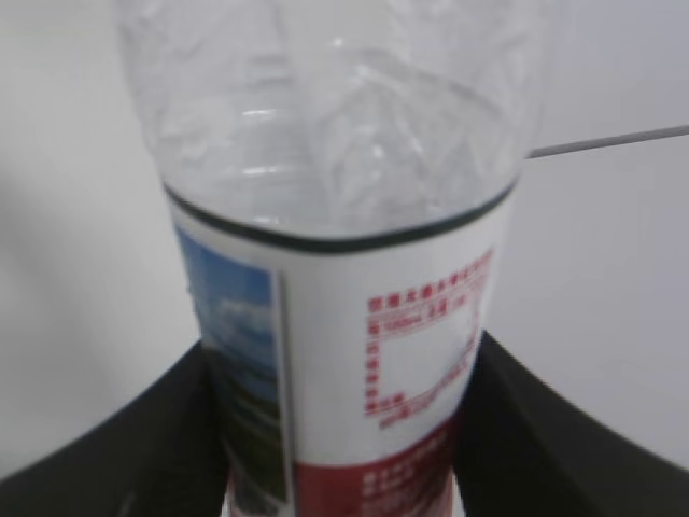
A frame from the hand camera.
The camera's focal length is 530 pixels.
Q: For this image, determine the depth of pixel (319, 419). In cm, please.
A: 7.5 centimetres.
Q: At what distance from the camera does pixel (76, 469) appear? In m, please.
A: 0.066 metres.
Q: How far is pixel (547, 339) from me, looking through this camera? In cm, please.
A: 33.0 centimetres.
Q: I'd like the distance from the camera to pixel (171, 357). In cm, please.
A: 29.2 centimetres.
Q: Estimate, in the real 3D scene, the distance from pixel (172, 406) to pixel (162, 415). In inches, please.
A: 0.1 inches.
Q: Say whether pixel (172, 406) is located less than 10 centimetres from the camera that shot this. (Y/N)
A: Y.
